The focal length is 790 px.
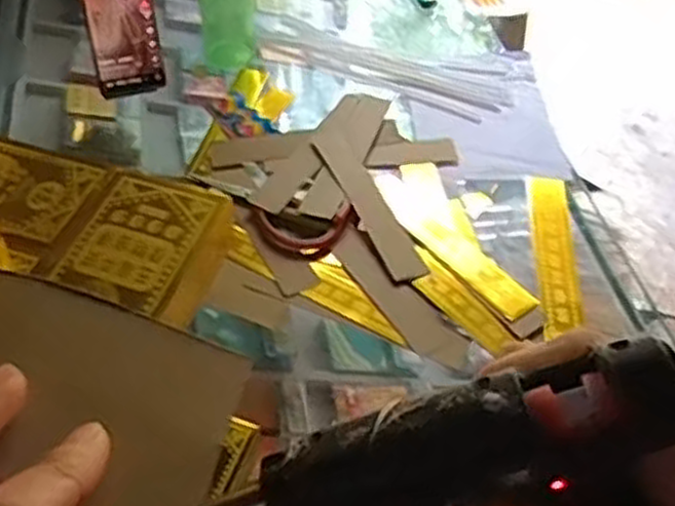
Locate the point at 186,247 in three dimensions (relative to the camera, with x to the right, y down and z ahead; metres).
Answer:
(-0.073, -0.002, 0.379)

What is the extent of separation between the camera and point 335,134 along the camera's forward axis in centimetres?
81.1

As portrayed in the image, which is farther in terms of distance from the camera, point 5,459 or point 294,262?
point 294,262

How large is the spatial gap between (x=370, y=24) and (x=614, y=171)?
994mm

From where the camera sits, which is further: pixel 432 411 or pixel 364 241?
pixel 364 241

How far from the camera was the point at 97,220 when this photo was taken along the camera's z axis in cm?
38.5

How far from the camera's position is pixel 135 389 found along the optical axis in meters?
0.235

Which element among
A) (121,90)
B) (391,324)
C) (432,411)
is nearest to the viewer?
(432,411)

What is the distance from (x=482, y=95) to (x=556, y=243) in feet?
0.716

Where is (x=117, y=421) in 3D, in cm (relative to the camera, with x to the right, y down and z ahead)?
(-6.4, 4.9, 22.7)

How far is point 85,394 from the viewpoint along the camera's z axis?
0.230 meters

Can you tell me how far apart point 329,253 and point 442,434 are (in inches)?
20.88

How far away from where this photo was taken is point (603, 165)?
2.082 m

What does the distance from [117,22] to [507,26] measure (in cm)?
54.9

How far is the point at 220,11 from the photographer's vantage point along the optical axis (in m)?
1.042

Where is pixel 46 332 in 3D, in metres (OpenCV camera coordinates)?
(-0.090, 0.025, 0.240)

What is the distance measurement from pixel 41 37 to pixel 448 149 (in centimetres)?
54.1

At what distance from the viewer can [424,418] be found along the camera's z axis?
18.9 centimetres

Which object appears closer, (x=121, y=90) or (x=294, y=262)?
(x=294, y=262)

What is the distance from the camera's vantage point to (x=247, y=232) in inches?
28.68

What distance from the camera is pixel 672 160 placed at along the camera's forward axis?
7.109ft

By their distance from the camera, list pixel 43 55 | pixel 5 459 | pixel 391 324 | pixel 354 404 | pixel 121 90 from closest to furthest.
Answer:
pixel 5 459 < pixel 391 324 < pixel 354 404 < pixel 121 90 < pixel 43 55

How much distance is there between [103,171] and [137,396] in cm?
20.2
